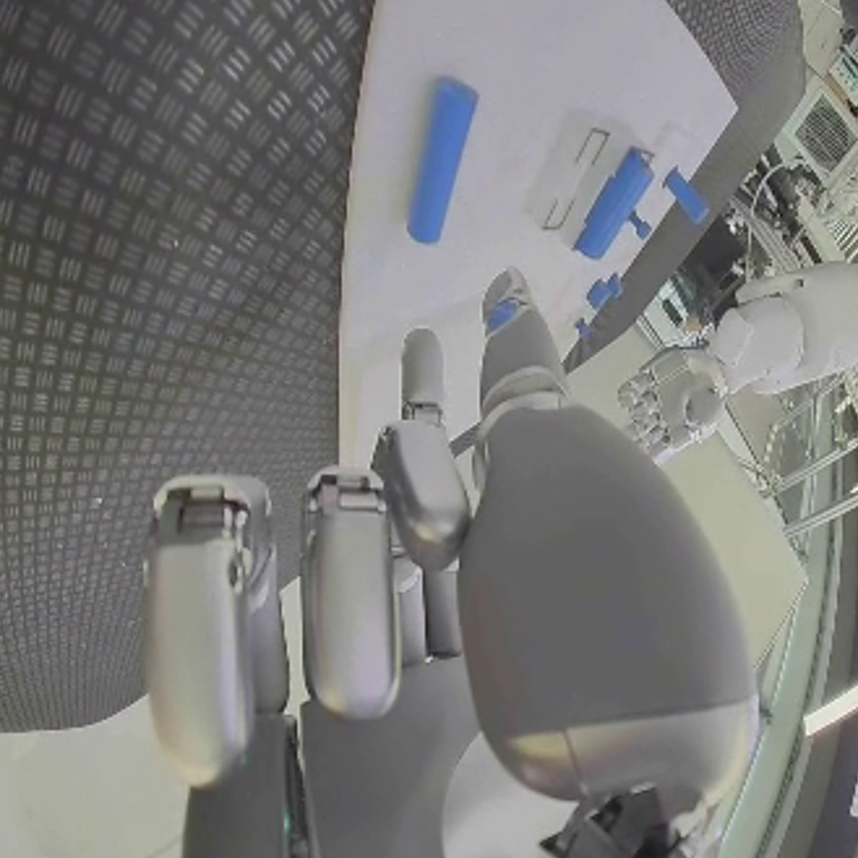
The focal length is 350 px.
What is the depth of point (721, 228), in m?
1.307
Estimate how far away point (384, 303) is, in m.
0.166
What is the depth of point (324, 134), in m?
0.089
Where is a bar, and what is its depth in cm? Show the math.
Location: (442, 160)
Endpoints: (425, 244), (457, 82)
Size in pixels = √((457 - 425)² + (244 - 82)²) = 165 px
Physical size ≈ 5.0 cm
Distance from the camera = focal length · physical size / size in pixels = 350 · 5.0 / 165 = 10.6 cm
